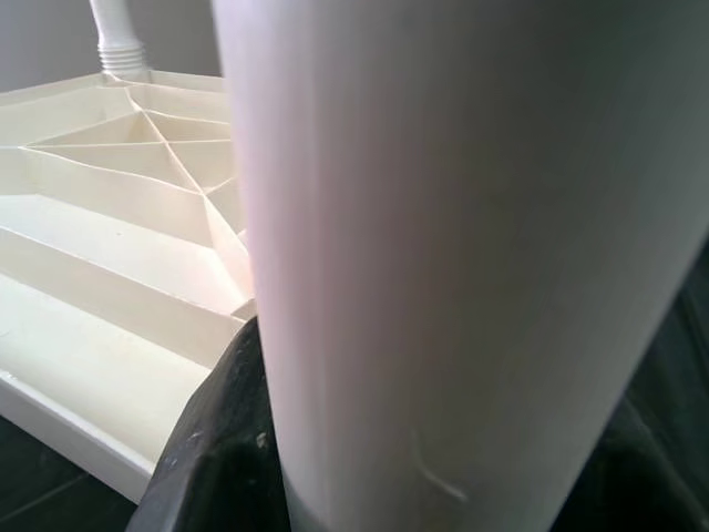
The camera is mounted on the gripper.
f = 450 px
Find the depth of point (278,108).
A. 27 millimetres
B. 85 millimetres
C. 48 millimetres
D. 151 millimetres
C
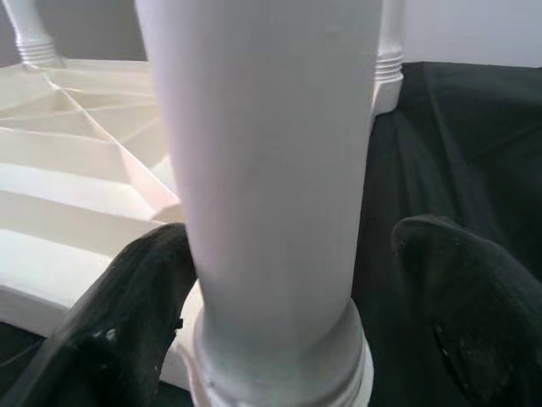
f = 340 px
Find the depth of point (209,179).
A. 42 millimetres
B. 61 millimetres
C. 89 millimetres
B
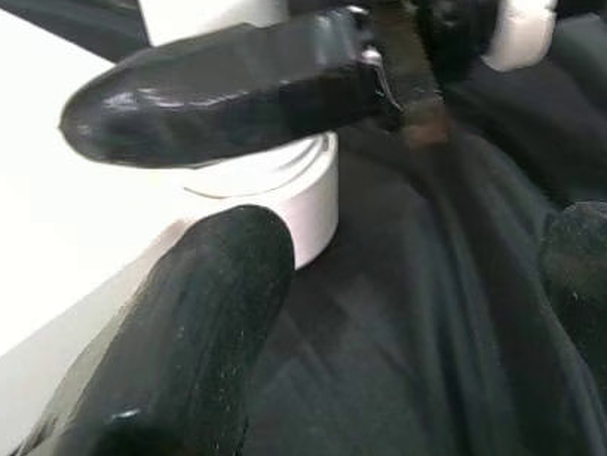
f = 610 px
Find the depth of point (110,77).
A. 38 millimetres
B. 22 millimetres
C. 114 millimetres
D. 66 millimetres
C
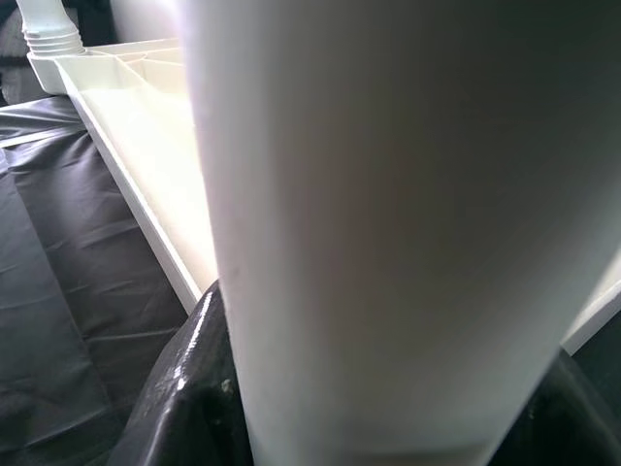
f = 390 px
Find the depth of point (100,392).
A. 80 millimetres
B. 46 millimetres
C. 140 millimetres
C
